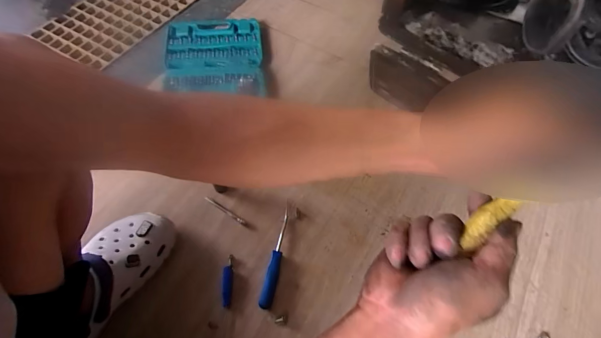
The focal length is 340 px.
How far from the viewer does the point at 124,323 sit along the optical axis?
56.1 centimetres

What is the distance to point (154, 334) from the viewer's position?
0.55m

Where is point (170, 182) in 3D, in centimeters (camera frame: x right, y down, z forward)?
(-26.7, 2.7, 69.7)

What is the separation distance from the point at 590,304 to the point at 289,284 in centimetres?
55.1

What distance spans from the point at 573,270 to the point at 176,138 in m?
0.75

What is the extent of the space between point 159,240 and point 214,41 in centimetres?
56.0

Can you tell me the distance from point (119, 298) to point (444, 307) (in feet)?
1.69

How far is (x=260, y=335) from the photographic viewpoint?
0.55 m

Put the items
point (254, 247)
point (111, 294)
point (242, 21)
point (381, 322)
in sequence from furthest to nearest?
point (242, 21), point (254, 247), point (111, 294), point (381, 322)

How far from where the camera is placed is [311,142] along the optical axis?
28.5 cm

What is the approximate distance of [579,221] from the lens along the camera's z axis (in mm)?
686

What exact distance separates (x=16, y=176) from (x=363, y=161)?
0.27 m

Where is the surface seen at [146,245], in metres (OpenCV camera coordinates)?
(-0.259, 0.129, 0.570)

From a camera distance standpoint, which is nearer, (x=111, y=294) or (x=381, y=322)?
(x=381, y=322)

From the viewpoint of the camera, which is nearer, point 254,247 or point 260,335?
point 260,335

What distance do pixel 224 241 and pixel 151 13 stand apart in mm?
730

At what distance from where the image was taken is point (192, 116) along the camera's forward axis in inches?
11.02

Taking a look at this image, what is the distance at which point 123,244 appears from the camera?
1.863 feet

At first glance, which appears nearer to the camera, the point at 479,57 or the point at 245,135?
the point at 245,135

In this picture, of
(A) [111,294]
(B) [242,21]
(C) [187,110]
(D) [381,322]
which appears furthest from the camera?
(B) [242,21]

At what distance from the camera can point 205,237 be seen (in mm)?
643

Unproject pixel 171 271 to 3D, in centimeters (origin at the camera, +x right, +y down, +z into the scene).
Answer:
(-23.3, 18.5, 61.2)

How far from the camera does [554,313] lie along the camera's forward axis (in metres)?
0.60
